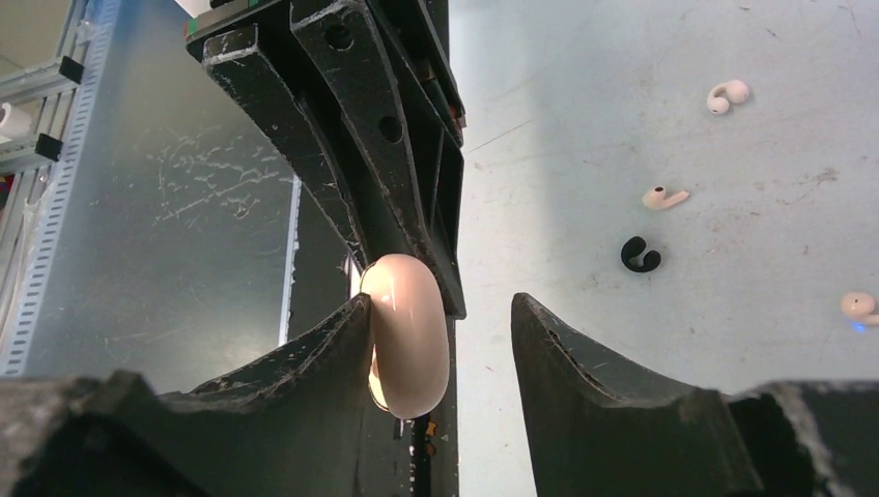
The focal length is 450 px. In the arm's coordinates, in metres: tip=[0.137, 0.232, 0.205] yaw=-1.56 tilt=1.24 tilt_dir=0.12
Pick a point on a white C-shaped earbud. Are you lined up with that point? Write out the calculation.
White C-shaped earbud: pixel (737, 90)
Going straight down, the gripper lands at: (441, 302)
Gap right in the image ~ 0.169 m
Gap up in the image ~ 0.183 m
Image right, in the arm's axes = (cos(yaw), sin(yaw)) = (cos(-1.56), sin(-1.56)) = (0.011, -1.000)
Image up, in the arm's axes = (-sin(yaw), cos(yaw)) = (1.000, 0.011)
Move = gap right * image right + gap up * image up = 0.169 * (0.011, -1.000) + 0.183 * (1.000, 0.011) = (0.185, -0.167) m
New position = tip + move = (0.137, 0.232) + (0.185, -0.167) = (0.322, 0.065) m
Distance to move = sqrt(0.185**2 + (-0.167)**2) = 0.249 m
Lined up (within 0.02 m)? 0.249 >= 0.02, so no
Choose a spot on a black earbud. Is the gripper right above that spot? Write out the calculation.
Black earbud: pixel (635, 243)
Going straight down, the gripper lands at: (441, 302)
Gap right in the image ~ 0.085 m
Gap up in the image ~ 0.076 m
Image right, in the arm's axes = (cos(yaw), sin(yaw)) = (cos(-1.56), sin(-1.56)) = (0.011, -1.000)
Image up, in the arm's axes = (-sin(yaw), cos(yaw)) = (1.000, 0.011)
Move = gap right * image right + gap up * image up = 0.085 * (0.011, -1.000) + 0.076 * (1.000, 0.011) = (0.077, -0.084) m
New position = tip + move = (0.137, 0.232) + (0.077, -0.084) = (0.214, 0.148) m
Distance to move = sqrt(0.077**2 + (-0.084)**2) = 0.114 m
Lined up (within 0.02 m)? 0.114 >= 0.02, so no
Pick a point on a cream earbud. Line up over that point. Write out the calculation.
Cream earbud: pixel (654, 199)
Going straight down, the gripper lands at: (441, 302)
Gap right in the image ~ 0.101 m
Gap up in the image ~ 0.107 m
Image right, in the arm's axes = (cos(yaw), sin(yaw)) = (cos(-1.56), sin(-1.56)) = (0.011, -1.000)
Image up, in the arm's axes = (-sin(yaw), cos(yaw)) = (1.000, 0.011)
Move = gap right * image right + gap up * image up = 0.101 * (0.011, -1.000) + 0.107 * (1.000, 0.011) = (0.108, -0.100) m
New position = tip + move = (0.137, 0.232) + (0.108, -0.100) = (0.245, 0.132) m
Distance to move = sqrt(0.108**2 + (-0.100)**2) = 0.147 m
Lined up before the move (within 0.02 m)? 0.147 >= 0.02, so no
